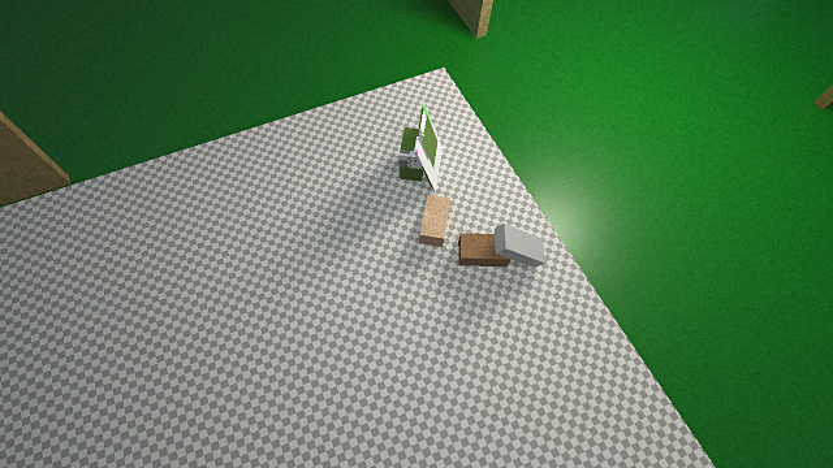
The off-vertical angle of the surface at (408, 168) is 0°.
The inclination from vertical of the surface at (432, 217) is 73°.
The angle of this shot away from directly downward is 28°.
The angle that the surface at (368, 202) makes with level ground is 0°.
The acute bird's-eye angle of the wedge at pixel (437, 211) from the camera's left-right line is 81°.
